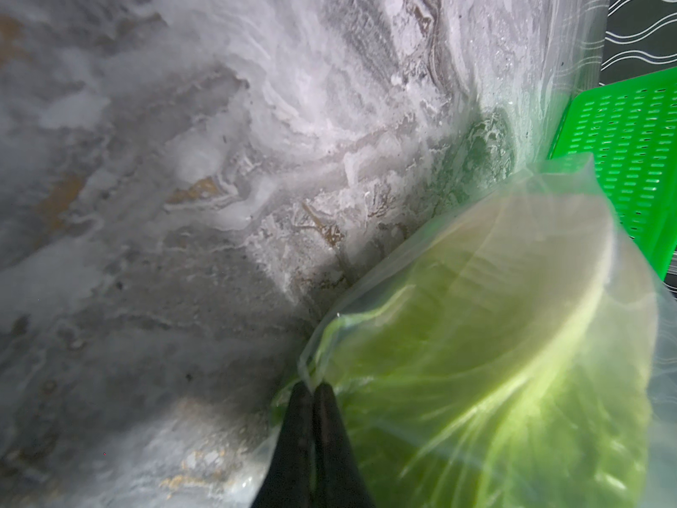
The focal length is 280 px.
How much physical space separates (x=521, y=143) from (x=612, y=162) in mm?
123

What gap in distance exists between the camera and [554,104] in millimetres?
301

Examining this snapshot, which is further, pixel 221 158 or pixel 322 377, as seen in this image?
pixel 322 377

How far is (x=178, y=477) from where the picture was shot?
89 millimetres

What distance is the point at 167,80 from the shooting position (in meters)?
0.061

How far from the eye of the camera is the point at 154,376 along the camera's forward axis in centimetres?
7.5

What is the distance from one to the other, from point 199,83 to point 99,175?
0.100 feet

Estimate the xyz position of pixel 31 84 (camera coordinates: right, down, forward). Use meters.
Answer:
(-0.056, -0.029, 0.046)

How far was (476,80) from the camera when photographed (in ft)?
0.551

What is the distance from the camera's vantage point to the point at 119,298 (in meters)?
0.065

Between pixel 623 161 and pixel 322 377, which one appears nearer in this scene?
pixel 322 377

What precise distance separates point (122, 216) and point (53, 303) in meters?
0.022

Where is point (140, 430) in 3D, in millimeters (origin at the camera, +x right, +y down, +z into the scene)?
(-55, 46, 77)

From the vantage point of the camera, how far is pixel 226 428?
0.098 meters

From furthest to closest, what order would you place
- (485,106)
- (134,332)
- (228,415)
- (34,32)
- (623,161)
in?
(623,161) > (485,106) > (228,415) > (134,332) > (34,32)

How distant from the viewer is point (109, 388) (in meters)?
0.068

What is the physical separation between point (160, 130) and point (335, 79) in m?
0.060
